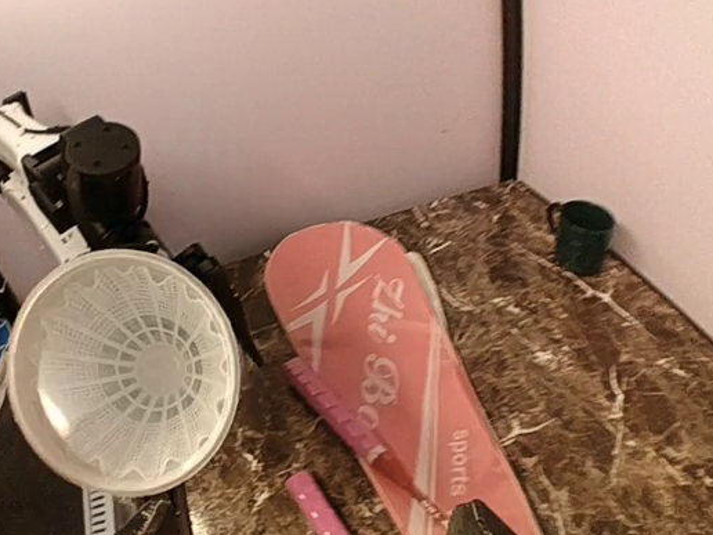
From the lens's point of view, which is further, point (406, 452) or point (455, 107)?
point (455, 107)

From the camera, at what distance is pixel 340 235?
2.565 ft

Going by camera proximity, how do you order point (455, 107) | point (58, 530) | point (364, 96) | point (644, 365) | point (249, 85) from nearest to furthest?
point (58, 530) → point (644, 365) → point (249, 85) → point (364, 96) → point (455, 107)

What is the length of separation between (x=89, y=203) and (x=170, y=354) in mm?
243

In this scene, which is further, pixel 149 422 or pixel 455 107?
pixel 455 107

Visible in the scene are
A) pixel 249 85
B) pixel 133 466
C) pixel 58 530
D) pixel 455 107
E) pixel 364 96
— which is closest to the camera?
pixel 133 466

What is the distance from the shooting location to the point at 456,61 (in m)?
0.801

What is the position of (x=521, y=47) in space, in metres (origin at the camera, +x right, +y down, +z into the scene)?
(0.319, -0.415, 0.800)

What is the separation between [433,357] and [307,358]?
0.519ft

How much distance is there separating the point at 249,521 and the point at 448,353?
304mm

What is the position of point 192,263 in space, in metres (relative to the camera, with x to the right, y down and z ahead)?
(-0.120, -0.004, 0.332)

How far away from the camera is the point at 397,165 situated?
874mm

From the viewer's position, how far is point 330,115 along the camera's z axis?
0.769 metres

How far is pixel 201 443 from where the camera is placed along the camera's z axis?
117 millimetres

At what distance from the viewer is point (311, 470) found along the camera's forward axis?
1.553ft

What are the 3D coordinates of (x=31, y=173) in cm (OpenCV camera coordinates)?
(-28.2, -8.6, 34.0)

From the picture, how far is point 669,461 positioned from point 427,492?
28.4 centimetres

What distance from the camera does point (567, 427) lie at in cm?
48.1

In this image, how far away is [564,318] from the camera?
0.614 meters

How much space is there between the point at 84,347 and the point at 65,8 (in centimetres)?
63.5

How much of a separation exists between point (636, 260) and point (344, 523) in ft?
1.986

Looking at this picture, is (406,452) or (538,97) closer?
(406,452)

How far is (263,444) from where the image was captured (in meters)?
0.502
